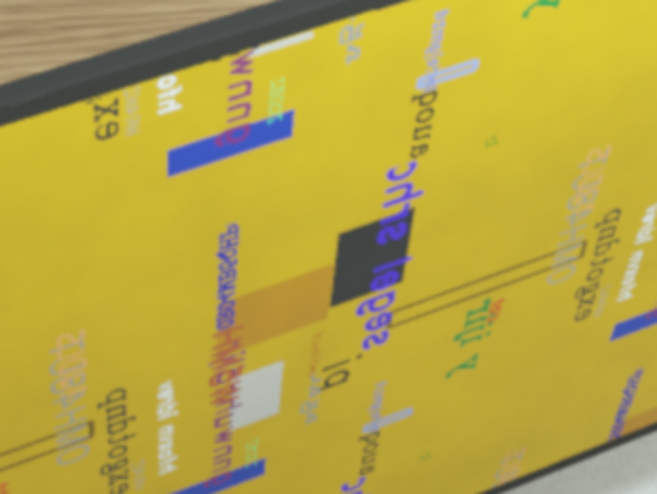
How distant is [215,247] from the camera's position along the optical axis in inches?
22.77

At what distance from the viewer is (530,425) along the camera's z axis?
2.577 ft

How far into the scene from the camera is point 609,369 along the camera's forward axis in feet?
2.559

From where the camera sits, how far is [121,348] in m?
0.598

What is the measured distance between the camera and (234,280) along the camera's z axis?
598 millimetres

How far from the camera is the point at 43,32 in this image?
31.35 inches
